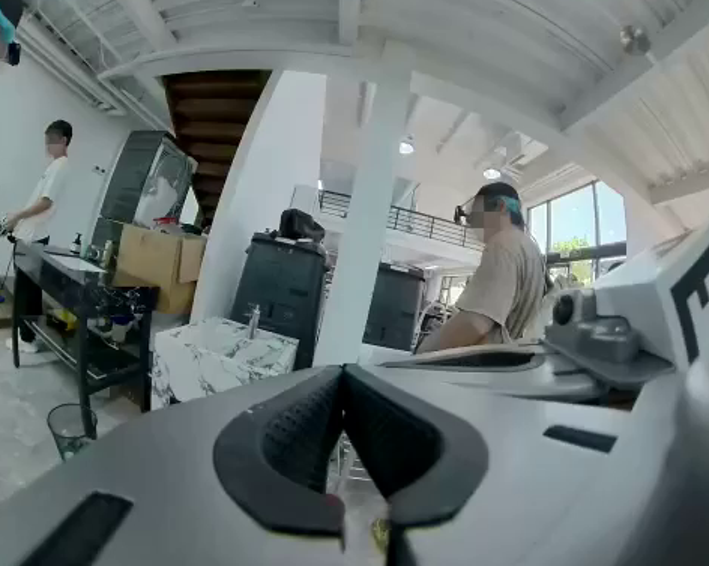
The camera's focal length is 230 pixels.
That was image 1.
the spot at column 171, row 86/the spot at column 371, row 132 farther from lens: The spot at column 171, row 86.
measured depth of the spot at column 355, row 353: 111.6 centimetres.
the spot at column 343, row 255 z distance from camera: 110.5 centimetres.
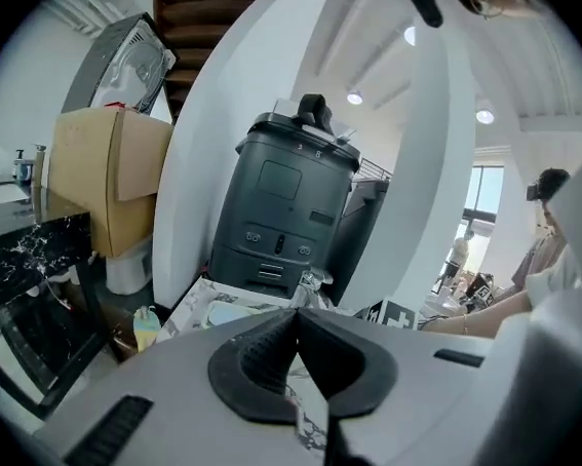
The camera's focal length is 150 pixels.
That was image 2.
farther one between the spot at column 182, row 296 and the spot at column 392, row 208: The spot at column 182, row 296.
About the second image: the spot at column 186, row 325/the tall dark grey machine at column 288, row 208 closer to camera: The spot at column 186, row 325.
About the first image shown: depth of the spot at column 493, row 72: 119.7 centimetres.
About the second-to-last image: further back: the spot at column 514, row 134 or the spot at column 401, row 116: The spot at column 514, row 134.
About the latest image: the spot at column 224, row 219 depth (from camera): 63.3 centimetres.
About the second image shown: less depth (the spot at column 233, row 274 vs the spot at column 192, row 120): The spot at column 192, row 120.
